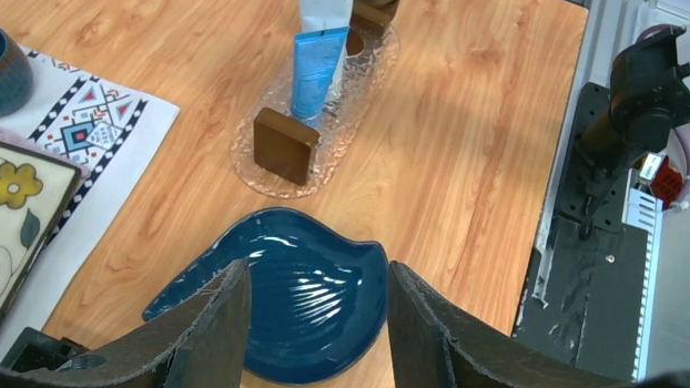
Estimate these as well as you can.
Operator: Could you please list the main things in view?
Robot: Blue dish, blue tube, brown block, clear textured tray, patterned cloth, flower-decorated item, blue cup-like object, wooden tabletop, gripper fingers, black mechanical equipment.
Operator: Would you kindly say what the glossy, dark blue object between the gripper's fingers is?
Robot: A shallow dish.
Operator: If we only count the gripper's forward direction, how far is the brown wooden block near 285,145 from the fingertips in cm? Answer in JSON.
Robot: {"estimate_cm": 24.8}
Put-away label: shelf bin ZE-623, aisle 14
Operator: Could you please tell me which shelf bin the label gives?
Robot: ZE-623
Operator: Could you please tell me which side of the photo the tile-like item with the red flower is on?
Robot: It's on the left, but the flower is yellow.
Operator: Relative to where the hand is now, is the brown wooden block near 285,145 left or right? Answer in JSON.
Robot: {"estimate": "left"}
